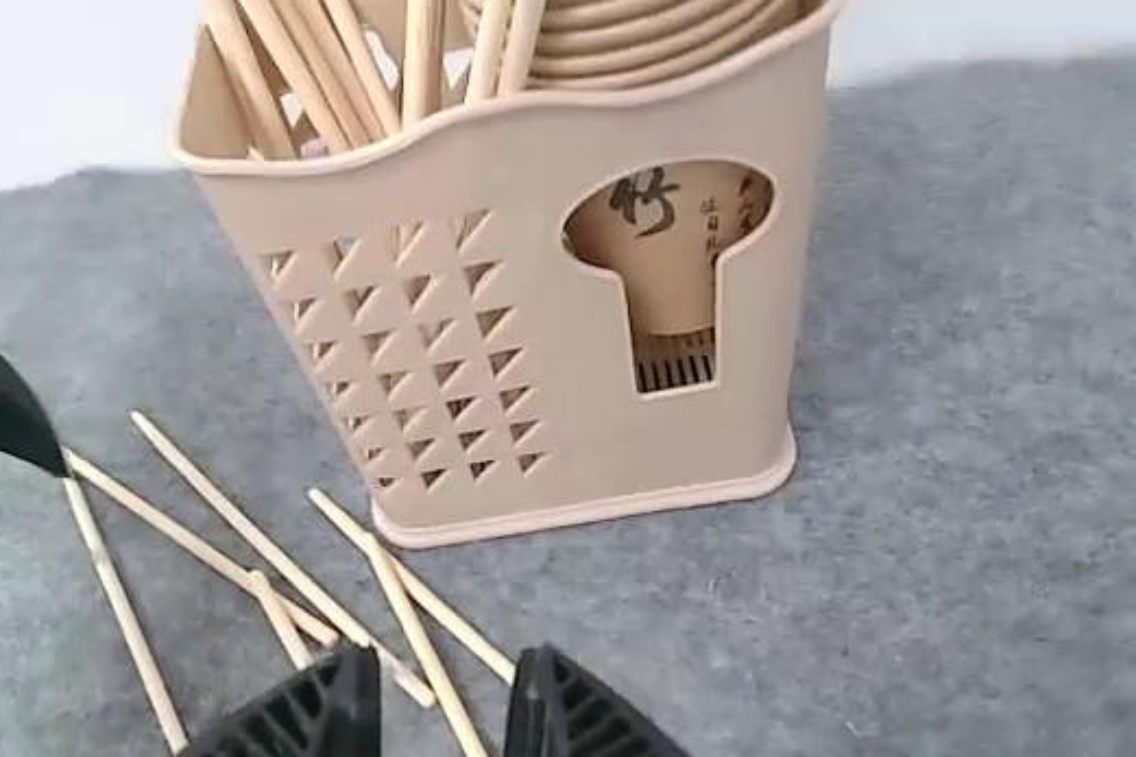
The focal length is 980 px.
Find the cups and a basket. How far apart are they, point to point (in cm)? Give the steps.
Cups: at (681, 27), depth: about 19.3 cm
Basket: at (461, 358), depth: about 26.4 cm
Gap across the image: about 6.9 cm
Depth gap = 26.4 - 19.3 = 7.1 cm
Distance = sqrt(gap across the image^2 + depth gap^2) = sqrt(6.9^2 + 7.1^2) = 9.9 cm
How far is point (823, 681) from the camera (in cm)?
27.6
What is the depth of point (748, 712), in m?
0.276
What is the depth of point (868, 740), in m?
0.264
